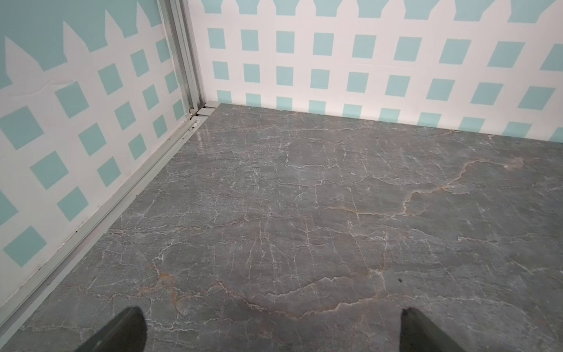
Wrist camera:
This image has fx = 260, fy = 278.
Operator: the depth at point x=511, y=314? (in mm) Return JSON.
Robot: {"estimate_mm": 200}
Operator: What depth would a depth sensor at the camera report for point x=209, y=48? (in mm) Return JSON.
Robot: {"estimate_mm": 446}
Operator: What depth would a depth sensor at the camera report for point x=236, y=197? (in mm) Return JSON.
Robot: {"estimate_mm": 288}
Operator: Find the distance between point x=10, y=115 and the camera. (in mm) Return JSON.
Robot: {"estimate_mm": 229}
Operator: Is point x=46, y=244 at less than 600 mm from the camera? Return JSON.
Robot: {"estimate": true}
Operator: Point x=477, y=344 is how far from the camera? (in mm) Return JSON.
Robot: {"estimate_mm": 185}
